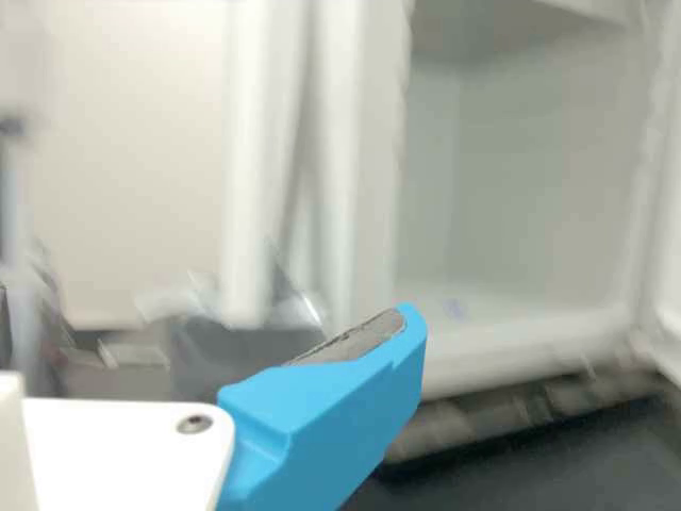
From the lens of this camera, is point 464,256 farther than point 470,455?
Yes

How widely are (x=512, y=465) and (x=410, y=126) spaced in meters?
0.416

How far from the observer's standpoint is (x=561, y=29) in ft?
1.383

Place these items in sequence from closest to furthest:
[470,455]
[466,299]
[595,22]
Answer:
[470,455] → [595,22] → [466,299]

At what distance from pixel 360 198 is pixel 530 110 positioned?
34.2cm

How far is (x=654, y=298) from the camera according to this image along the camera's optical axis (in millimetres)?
432

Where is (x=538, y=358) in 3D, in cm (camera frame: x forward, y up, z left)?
(39.0, -8.6, -16.2)

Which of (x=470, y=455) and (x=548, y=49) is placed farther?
(x=548, y=49)

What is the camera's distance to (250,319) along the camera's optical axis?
0.921ft

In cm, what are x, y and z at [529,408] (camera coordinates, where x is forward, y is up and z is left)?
(37.4, -12.3, -14.7)

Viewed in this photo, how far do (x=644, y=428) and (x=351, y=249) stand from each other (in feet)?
0.921

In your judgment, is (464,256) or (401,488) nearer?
(401,488)

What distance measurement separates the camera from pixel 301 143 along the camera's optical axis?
13.09 inches

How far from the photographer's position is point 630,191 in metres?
0.439

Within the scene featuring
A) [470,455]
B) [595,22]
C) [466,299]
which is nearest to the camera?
[470,455]

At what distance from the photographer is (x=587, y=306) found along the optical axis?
1.550 ft

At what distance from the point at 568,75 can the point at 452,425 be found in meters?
0.382

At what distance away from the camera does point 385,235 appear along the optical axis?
304mm

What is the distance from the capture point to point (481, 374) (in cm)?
36.8

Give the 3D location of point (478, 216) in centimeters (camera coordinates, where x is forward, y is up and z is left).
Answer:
(60.6, 5.0, -17.4)

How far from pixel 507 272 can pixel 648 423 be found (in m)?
0.225

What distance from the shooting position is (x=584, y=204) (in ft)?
1.570

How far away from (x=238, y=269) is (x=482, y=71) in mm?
432
